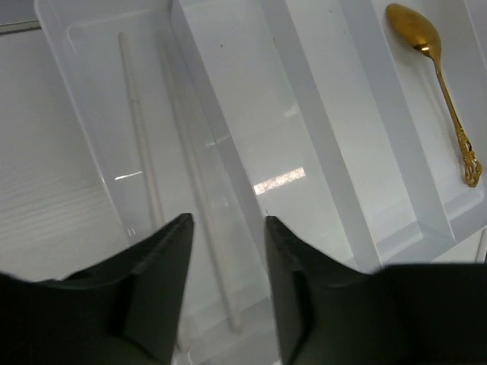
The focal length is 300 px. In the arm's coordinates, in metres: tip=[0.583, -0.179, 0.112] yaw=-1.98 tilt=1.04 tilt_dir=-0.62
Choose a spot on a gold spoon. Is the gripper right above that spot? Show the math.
Gold spoon: at (440, 72)
Spot straight below the gripper: (199, 221)
Offset right in the picture ≈ 0.223 m
Offset up in the picture ≈ 0.142 m
Picture right, in the arm's axes = (cos(yaw), sin(yaw)) = (cos(-1.98), sin(-1.98)) = (-0.398, -0.917)
Picture up, in the arm's axes = (-sin(yaw), cos(yaw)) = (0.917, -0.398)
Move = offset right × picture right + offset up × picture up = 0.223 × (-0.398, -0.917) + 0.142 × (0.917, -0.398) = (0.041, -0.261) m
Goal = tip + move = (0.583, -0.179) + (0.041, -0.261) = (0.624, -0.440) m
Length of the move = √(0.041² + (-0.261)²) = 0.264 m
Lined up (within 0.02 m)? 0.264 ≥ 0.02, so no
